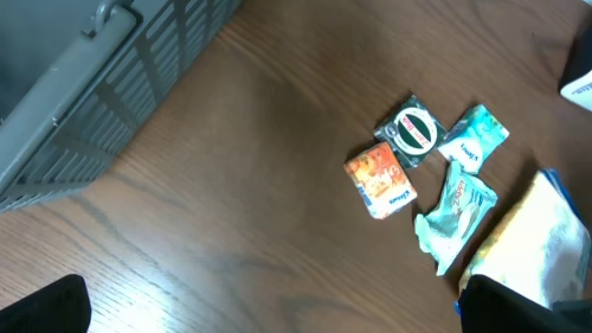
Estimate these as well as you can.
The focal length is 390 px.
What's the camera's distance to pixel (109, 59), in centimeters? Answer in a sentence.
From where the picture was taken, pixel (109, 59) is about 15.4 cm away.
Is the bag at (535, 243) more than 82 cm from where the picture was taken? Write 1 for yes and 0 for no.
0
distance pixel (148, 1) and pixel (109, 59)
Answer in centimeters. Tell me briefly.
distance from pixel (148, 1) to pixel (109, 59) is roughly 3.7 cm
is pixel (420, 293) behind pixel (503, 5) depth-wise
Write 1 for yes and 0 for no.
0
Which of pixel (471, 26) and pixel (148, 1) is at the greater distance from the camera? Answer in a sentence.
Between pixel (471, 26) and pixel (148, 1), the more distant from the lens is pixel (471, 26).
